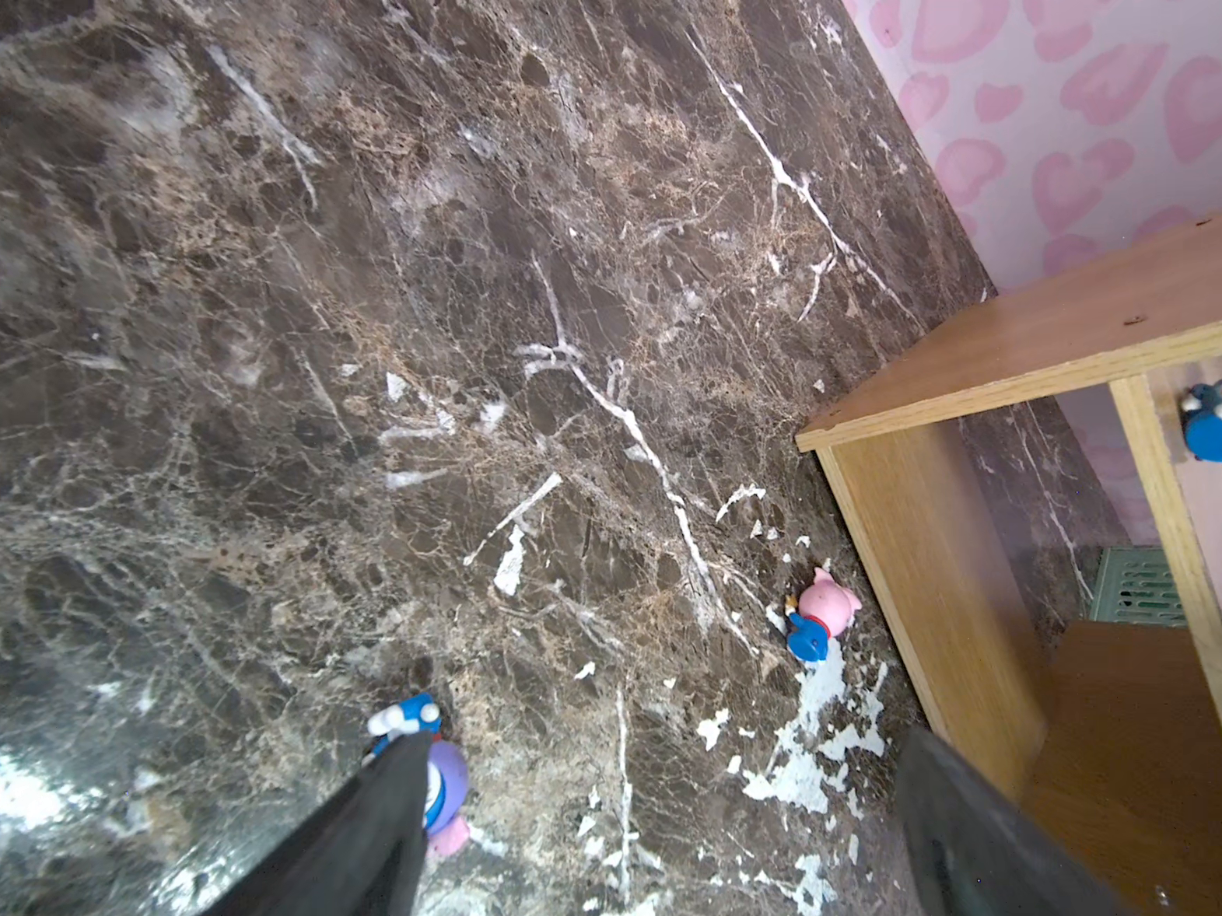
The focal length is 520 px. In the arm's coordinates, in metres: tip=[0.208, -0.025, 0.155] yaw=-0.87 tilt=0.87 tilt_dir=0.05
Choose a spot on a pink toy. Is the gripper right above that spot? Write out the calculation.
Pink toy: at (823, 604)
Where the gripper would land: (454, 656)
Offset right in the image ~ 0.195 m
Offset up in the image ~ 0.014 m
Image right, in the arm's axes = (cos(yaw), sin(yaw)) = (cos(-0.87), sin(-0.87)) = (0.645, -0.764)
Image up, in the arm's axes = (-sin(yaw), cos(yaw)) = (0.764, 0.645)
Move = offset right * image right + offset up * image up = 0.195 * (0.645, -0.764) + 0.014 * (0.764, 0.645) = (0.136, -0.140) m
Target = tip + move = (0.208, -0.025) + (0.136, -0.140) = (0.344, -0.165) m
Length of the move = sqrt(0.136**2 + (-0.140)**2) = 0.195 m
Lined up (within 0.02 m)? 0.195 >= 0.02, so no
